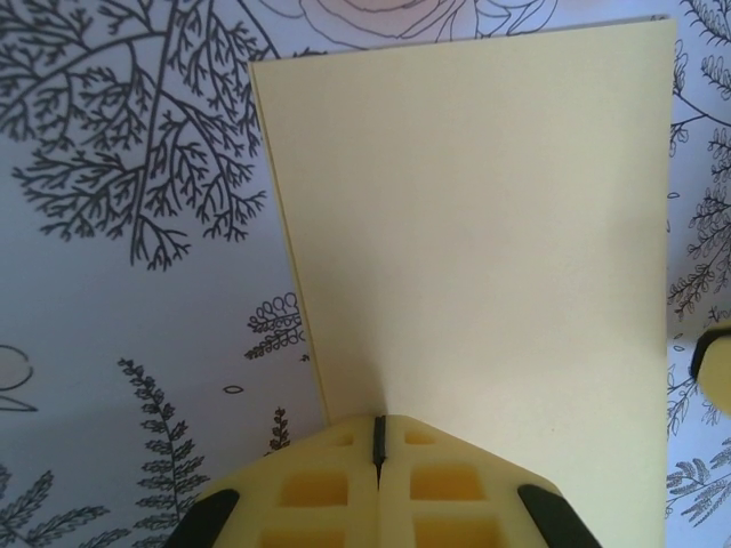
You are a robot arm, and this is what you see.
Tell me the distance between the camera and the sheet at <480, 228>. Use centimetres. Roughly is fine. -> Roughly 9 centimetres.
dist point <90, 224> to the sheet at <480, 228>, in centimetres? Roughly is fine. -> They're about 7 centimetres apart.
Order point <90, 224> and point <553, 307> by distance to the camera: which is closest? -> Point <90, 224> is nearer the lens.
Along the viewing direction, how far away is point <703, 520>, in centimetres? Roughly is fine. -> 17 centimetres, roughly.
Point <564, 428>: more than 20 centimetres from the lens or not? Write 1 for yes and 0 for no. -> 0
